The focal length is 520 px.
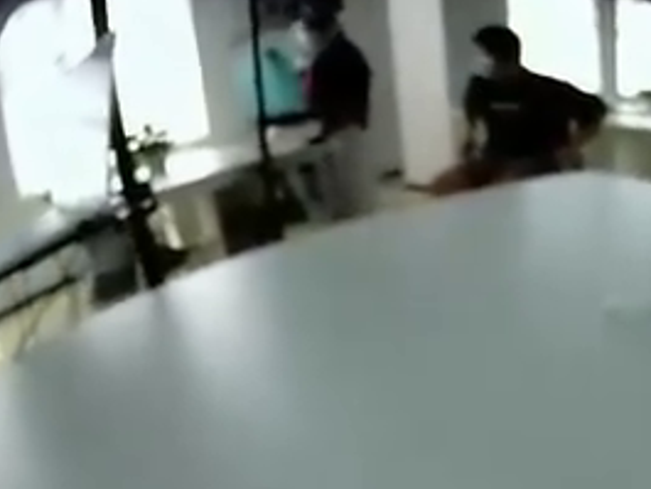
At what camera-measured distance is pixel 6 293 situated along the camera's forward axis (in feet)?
11.930

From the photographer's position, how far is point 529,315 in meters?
0.406

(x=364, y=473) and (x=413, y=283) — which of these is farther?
(x=413, y=283)

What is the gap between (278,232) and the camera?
201.4 centimetres

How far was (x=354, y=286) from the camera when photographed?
0.533 meters

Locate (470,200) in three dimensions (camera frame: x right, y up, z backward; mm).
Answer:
(227, 77, -825)

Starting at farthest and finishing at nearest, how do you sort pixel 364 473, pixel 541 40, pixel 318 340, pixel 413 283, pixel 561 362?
pixel 541 40 > pixel 413 283 > pixel 318 340 > pixel 561 362 > pixel 364 473

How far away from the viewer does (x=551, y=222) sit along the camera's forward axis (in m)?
0.658

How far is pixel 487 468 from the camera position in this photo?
24.7 cm

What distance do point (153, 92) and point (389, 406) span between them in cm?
409.1

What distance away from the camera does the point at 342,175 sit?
8.104 feet

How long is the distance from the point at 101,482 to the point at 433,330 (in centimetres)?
27.6

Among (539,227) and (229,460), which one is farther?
(539,227)

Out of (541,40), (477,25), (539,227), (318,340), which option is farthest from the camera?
(541,40)

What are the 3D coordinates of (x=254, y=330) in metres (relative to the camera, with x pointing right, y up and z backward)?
(-0.066, -0.076, -0.474)

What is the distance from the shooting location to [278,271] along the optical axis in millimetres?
627

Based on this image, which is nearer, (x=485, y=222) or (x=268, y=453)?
(x=268, y=453)

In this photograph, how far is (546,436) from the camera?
261 mm

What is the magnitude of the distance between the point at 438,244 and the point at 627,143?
300.5 centimetres

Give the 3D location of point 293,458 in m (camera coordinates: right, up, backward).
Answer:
(-0.021, -0.123, -0.288)

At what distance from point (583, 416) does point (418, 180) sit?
4211mm

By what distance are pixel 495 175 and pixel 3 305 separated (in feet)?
12.048

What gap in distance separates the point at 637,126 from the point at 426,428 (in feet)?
9.974
